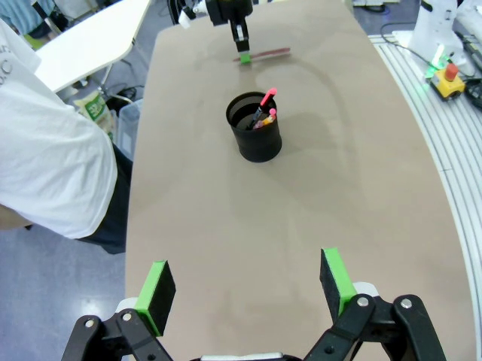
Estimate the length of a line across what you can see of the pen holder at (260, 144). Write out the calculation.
Actual size ≈ 12.2 cm
Edges: (242, 95), (267, 159)
Size in pixels = √((267 - 242)² + (159 - 95)²) = 69 px
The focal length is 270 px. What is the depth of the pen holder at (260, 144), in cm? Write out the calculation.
Distance from the camera = focal length · actual size / size in pixels = 270 · 12.2 / 69 = 47.7 cm
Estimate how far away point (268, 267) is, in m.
0.42
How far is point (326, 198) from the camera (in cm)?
44.3
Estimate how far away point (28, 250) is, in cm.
174.5
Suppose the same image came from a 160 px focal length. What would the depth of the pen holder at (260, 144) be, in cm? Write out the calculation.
Distance from the camera = focal length · actual size / size in pixels = 160 · 12.2 / 69 = 28.3 cm
